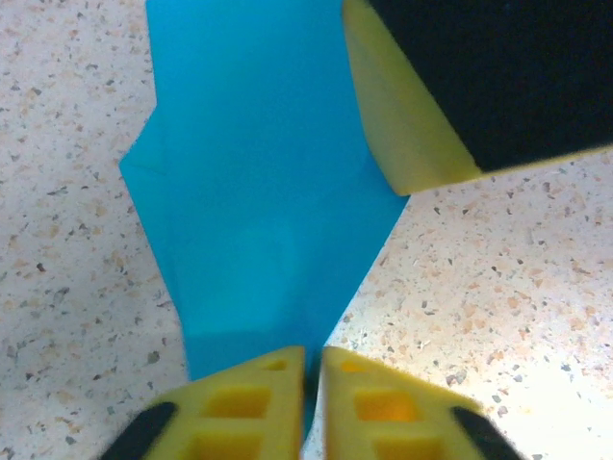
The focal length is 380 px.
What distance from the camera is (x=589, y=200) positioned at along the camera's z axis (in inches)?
4.76

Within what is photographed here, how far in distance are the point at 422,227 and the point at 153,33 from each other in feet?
0.405

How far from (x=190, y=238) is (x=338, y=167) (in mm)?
54

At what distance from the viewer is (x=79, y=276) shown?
0.119m

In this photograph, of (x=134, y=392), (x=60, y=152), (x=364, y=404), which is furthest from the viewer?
(x=60, y=152)

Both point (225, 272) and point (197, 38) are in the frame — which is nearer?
point (225, 272)

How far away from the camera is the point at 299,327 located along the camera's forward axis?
0.110 meters

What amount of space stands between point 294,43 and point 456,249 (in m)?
0.095

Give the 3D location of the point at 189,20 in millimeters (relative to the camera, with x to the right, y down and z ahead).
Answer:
(-45, -81, 143)

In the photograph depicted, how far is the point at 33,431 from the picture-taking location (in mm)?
106

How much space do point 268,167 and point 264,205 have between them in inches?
0.53

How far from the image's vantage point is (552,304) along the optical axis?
0.112m

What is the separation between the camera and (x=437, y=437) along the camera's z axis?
5.6cm

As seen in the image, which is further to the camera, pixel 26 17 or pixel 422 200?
pixel 26 17

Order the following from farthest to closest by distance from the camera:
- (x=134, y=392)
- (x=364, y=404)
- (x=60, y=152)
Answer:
1. (x=60, y=152)
2. (x=134, y=392)
3. (x=364, y=404)

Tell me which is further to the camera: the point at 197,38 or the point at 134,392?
the point at 197,38

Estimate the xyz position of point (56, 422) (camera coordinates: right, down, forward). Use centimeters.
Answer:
(-7.2, 5.5, 10.7)

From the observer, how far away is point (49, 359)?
0.112 m

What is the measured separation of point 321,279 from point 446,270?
3.9 cm

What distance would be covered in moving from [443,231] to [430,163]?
7.0cm

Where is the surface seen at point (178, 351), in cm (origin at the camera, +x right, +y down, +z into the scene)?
(-3.8, 3.6, 11.1)

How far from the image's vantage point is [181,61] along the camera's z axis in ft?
0.456

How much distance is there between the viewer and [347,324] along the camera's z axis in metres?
0.112
